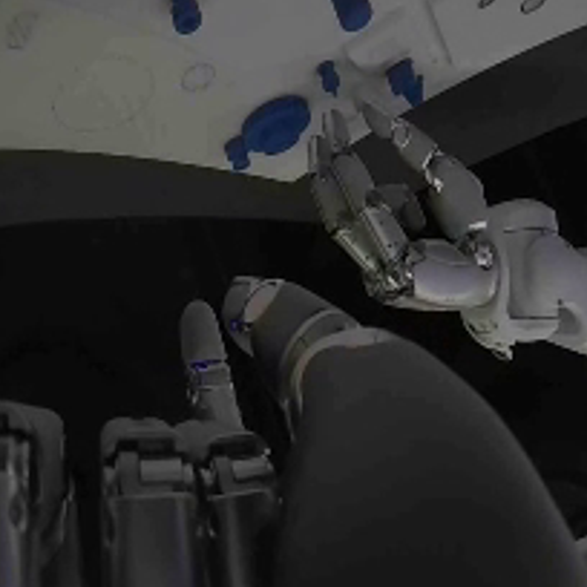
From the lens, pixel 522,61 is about 366 millimeters away.
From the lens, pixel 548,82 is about 438 millimeters away.
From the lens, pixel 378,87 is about 336 millimeters away.
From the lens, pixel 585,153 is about 989 millimeters away.
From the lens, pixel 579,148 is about 990 millimeters away.
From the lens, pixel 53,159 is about 241 millimeters away.
